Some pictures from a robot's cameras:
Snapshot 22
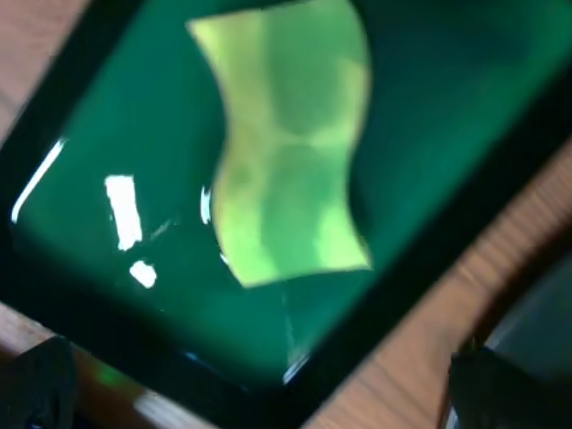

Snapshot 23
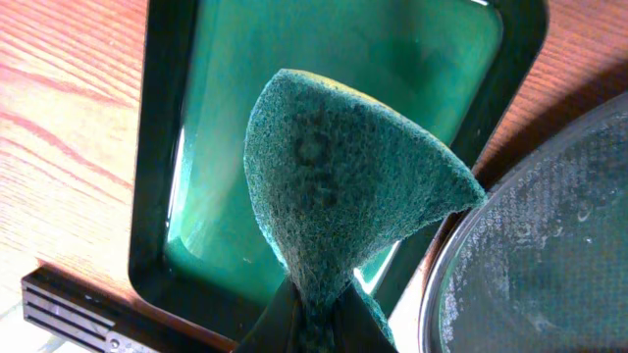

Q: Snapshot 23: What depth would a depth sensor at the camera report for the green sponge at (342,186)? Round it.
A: 8 centimeters.
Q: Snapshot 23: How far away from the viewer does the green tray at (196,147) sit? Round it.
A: 23 centimeters.
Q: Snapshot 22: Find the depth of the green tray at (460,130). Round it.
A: 22 centimeters.
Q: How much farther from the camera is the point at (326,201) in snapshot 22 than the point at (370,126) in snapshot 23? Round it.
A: 12 centimeters.
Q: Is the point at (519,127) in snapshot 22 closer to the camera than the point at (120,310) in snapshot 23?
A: Yep.
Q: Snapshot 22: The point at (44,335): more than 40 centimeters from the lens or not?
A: Nope.
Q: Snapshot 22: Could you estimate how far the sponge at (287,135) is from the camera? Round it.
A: 19 centimeters.
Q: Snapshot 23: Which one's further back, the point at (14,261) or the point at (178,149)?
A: The point at (14,261).
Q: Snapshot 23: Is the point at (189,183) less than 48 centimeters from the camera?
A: Yep.
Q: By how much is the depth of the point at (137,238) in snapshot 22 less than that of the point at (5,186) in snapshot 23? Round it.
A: 7 centimeters.
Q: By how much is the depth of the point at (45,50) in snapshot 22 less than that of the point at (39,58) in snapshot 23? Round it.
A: 5 centimeters.
